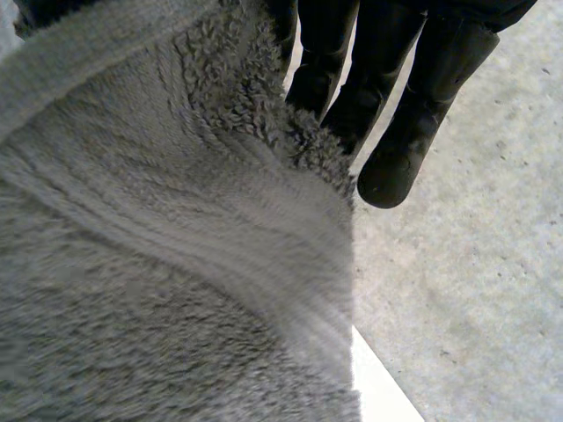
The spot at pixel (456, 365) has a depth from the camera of 579 millimetres.
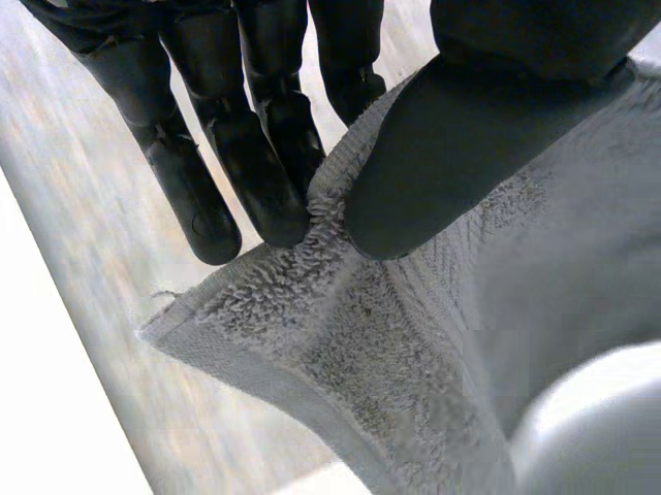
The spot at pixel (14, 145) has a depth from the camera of 551 millimetres.
